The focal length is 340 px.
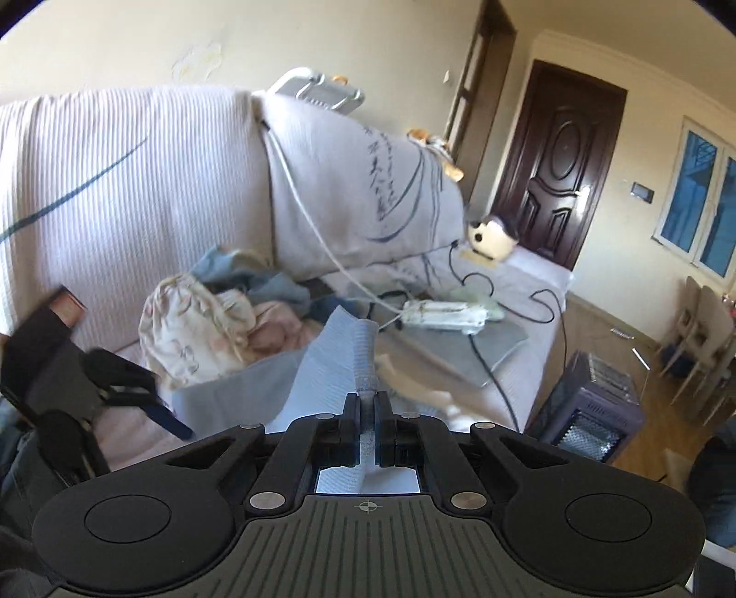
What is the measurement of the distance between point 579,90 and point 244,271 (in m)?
3.510

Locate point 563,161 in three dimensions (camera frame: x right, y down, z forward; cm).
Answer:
(187.8, -152.2, 270.1)

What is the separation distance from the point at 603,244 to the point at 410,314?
2961 millimetres

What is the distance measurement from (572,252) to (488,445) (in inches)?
137.30

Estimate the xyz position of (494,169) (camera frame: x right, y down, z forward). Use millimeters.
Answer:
(1159, -1392, 2841)

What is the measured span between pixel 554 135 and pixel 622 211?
0.988m

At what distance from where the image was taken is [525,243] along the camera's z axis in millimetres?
3242

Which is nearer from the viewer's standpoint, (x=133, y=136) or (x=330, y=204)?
(x=133, y=136)

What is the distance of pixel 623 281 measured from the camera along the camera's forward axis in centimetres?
258.3

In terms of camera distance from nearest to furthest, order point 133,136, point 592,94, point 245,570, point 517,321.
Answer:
point 245,570, point 133,136, point 517,321, point 592,94

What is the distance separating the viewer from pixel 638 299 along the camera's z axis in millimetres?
2512

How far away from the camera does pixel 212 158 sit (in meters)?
0.585

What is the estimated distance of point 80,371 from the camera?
0.656ft

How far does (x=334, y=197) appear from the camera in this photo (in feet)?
2.955

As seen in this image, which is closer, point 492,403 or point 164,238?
point 164,238

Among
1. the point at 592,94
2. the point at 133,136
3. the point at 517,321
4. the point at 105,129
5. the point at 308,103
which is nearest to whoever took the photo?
the point at 105,129

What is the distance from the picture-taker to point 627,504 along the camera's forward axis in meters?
0.046

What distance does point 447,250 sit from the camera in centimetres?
146.2

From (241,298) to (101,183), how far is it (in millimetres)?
335

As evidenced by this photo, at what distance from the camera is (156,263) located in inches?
20.11

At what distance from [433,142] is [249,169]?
1166mm

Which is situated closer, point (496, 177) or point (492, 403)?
point (492, 403)

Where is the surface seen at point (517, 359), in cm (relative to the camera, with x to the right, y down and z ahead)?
(35.1, 9.7, 76.5)
